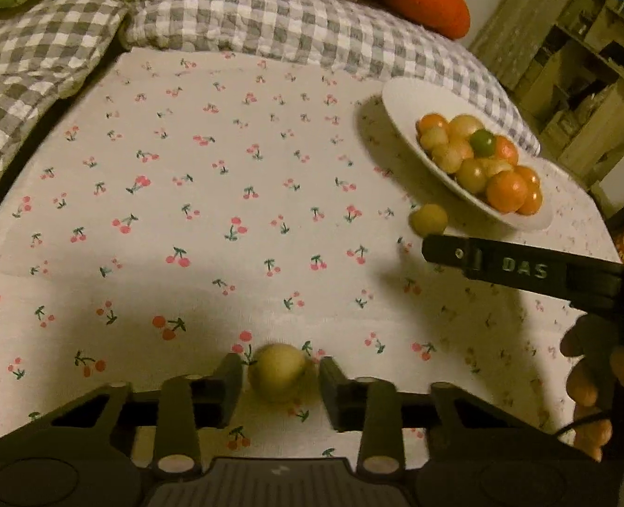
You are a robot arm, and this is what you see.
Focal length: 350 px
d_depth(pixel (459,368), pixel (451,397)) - 12.4 centimeters
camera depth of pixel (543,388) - 22.2 centimeters
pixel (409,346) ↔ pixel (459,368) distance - 4.2 centimeters
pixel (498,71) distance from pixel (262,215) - 242.9 centimeters
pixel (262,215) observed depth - 22.9 centimeters
